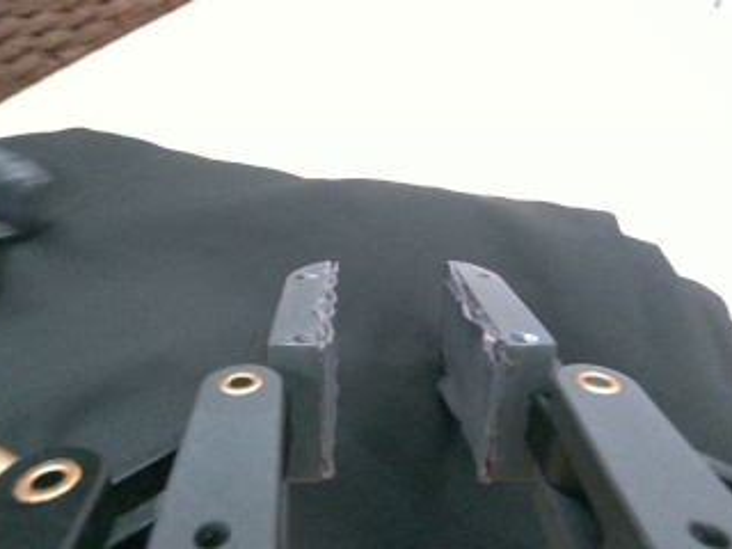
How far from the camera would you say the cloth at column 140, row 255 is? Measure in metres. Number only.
0.194
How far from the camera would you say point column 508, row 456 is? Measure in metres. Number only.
0.082
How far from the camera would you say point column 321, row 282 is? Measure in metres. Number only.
0.103
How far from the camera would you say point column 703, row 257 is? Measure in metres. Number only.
0.193
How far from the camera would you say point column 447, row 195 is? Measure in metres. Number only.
0.198
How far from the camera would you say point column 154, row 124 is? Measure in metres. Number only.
0.281
